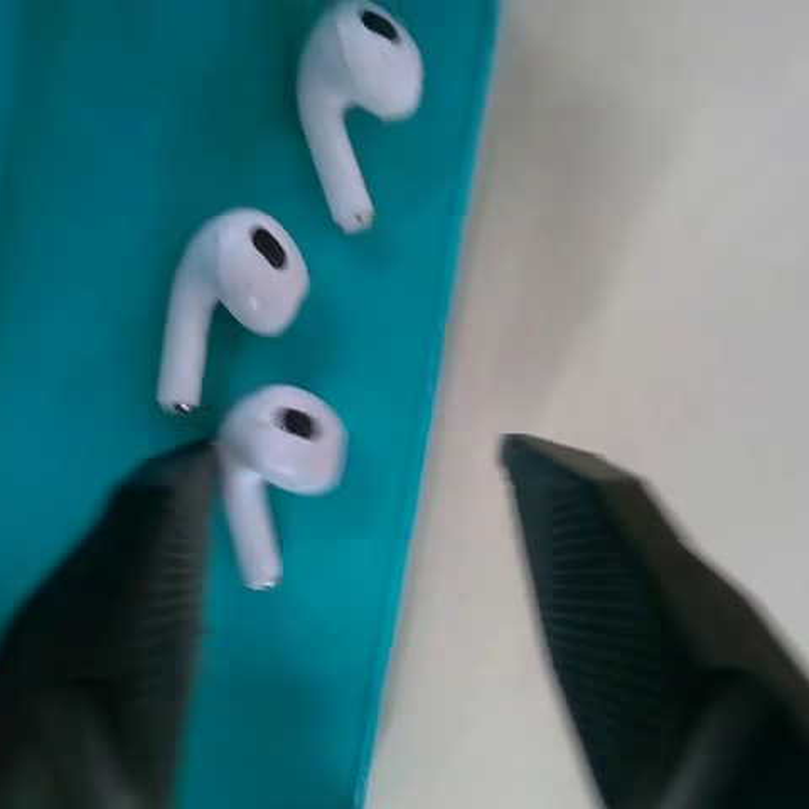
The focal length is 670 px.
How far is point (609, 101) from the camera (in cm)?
12.6
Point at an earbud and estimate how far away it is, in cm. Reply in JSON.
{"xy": [241, 262], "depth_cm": 9.7}
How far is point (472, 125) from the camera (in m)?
0.12
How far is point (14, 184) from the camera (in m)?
0.10
